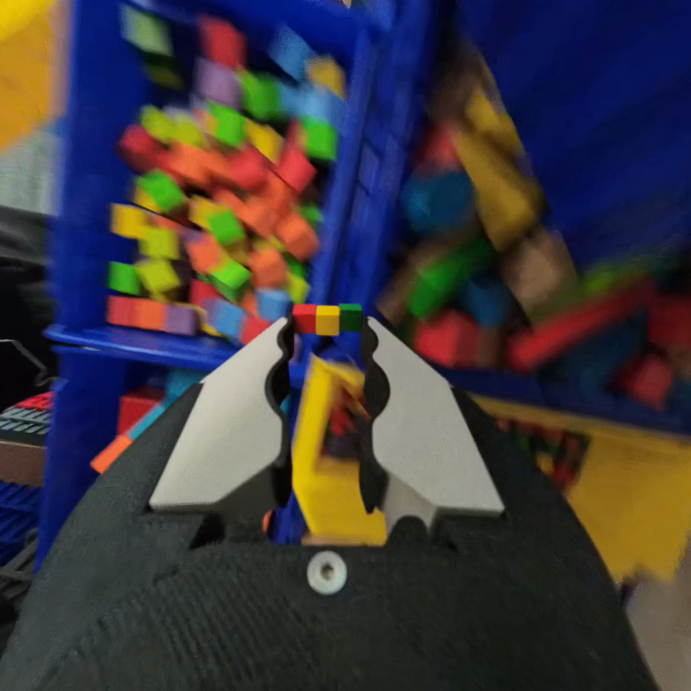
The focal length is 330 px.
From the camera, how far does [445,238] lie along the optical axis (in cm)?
20.9

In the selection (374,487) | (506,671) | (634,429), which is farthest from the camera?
(634,429)

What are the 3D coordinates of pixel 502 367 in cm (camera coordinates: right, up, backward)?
(11.3, -1.7, -24.3)

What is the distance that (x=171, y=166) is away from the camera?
293 mm

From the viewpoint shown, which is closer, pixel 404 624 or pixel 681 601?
pixel 404 624

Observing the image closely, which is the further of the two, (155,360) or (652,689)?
(155,360)

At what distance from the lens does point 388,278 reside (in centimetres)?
21.3

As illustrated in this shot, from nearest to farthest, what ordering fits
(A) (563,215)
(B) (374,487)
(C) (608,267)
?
(B) (374,487) < (A) (563,215) < (C) (608,267)

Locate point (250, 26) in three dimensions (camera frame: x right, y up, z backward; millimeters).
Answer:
(-84, 277, -281)

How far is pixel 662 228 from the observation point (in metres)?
0.13

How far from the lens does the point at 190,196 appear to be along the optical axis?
317mm

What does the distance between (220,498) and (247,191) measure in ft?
1.01

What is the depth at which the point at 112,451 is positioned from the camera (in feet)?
0.93

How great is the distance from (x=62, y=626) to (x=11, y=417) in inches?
52.99

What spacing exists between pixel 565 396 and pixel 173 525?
0.27 meters

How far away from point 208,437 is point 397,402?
0.160 ft

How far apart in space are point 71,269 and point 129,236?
0.07m

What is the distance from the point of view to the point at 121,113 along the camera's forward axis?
0.910ft

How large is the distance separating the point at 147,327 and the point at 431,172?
0.913 feet

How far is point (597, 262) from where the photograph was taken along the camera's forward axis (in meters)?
0.16

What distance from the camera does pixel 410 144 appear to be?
0.647 feet

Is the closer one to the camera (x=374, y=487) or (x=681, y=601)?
(x=374, y=487)

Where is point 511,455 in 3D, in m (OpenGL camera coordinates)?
(0.037, -0.025, -0.075)
